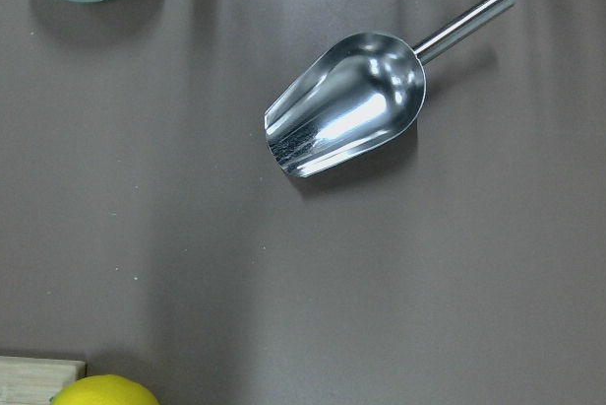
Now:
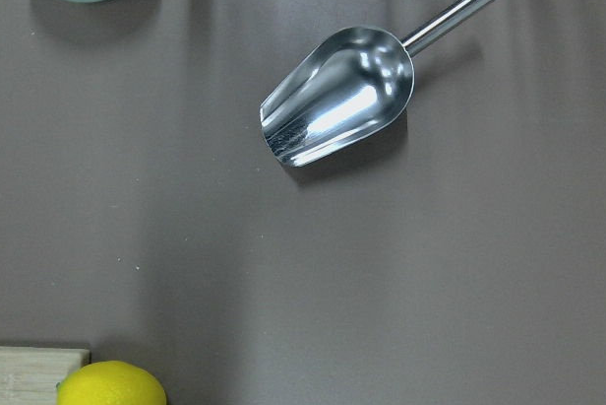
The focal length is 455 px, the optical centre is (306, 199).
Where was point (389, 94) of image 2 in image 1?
[399, 102]
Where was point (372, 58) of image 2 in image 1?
[382, 65]
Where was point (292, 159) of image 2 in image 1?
[298, 168]
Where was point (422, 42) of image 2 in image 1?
[435, 49]
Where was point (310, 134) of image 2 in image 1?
[317, 142]
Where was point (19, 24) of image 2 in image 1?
[18, 23]
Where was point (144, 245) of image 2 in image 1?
[142, 255]
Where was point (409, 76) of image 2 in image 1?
[421, 84]
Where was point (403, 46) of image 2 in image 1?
[415, 54]
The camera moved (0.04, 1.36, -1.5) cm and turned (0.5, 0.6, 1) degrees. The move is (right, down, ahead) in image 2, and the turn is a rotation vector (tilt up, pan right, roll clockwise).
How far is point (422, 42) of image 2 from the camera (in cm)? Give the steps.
Same point in image 1: (435, 49)
Lens distortion: small
Without the rotation = (435, 49) rotated by (-0.5, -0.6, -1) degrees = (427, 52)
Disparity in y = 52 - 42 = 10 px
Pixels from centre = 52 - 199 = -147 px
Depth = (focal length × move down - pixels from centre × move ahead) / disparity = (455 × 1.36 - (-147) × (-1.5)) / 10 = (618.8 - 220.5) / 10 = 398.3 / 10 = 39.8 cm
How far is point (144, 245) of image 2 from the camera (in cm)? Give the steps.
Same point in image 1: (142, 255)
Lens distortion: small
Without the rotation = (142, 255) rotated by (-0.5, -0.6, -1) degrees = (137, 262)
Disparity in y = 262 - 245 = 17 px
Pixels from centre = 262 - 199 = 63 px
Depth = (focal length × move down - pixels from centre × move ahead) / disparity = (455 × 1.36 - 63 × (-1.5)) / 17 = (618.8 - (-94.5)) / 17 = 713.3 / 17 = 42.0 cm
